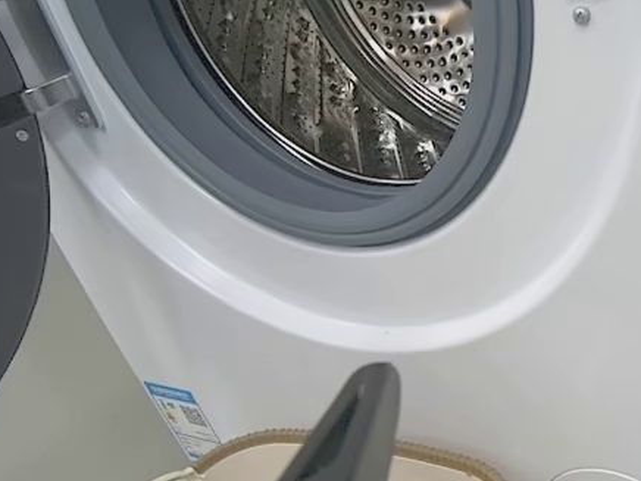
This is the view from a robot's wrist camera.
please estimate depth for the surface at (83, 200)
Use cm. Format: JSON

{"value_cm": 63.0}

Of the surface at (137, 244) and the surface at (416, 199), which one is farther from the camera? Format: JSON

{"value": "surface at (137, 244)"}

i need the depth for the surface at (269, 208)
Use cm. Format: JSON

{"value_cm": 53.9}

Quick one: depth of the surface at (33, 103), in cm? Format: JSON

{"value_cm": 55.6}

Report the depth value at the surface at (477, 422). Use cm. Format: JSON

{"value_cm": 51.0}

